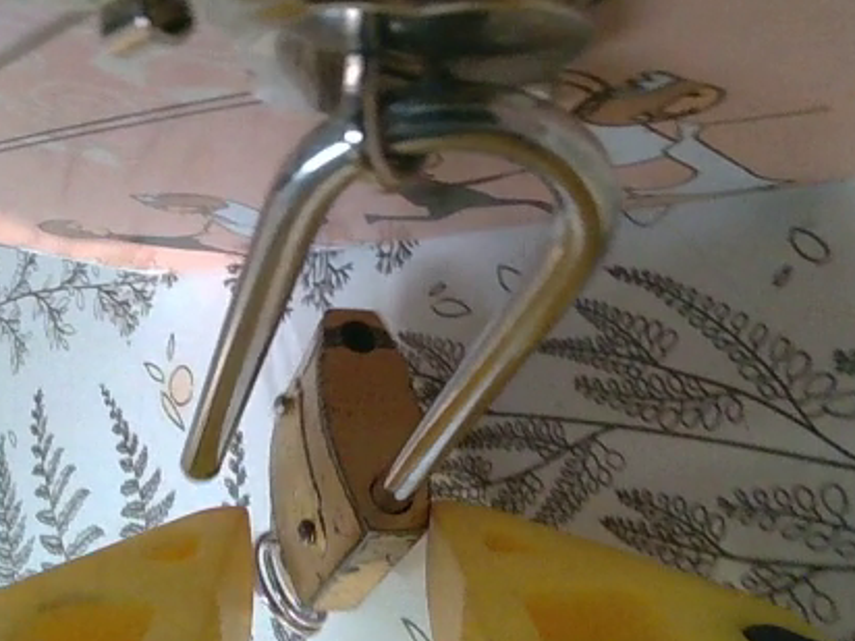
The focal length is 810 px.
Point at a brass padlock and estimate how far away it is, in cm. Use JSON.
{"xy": [341, 459], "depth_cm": 9.0}
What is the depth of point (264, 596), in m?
0.125
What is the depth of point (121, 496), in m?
0.158
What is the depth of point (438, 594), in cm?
8.7
